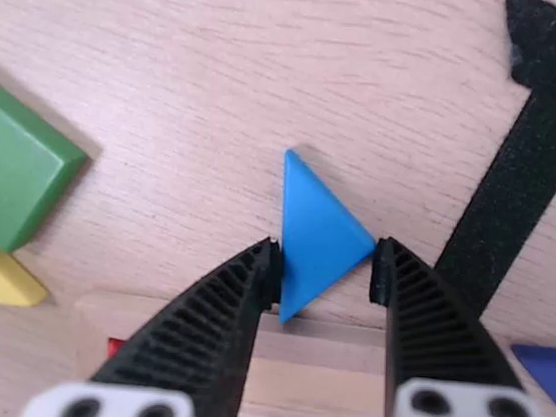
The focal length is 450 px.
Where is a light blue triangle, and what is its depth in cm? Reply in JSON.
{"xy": [315, 227], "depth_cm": 11.8}
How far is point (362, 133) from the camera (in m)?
0.116
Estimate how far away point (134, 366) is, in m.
0.084
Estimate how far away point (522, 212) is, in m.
0.118
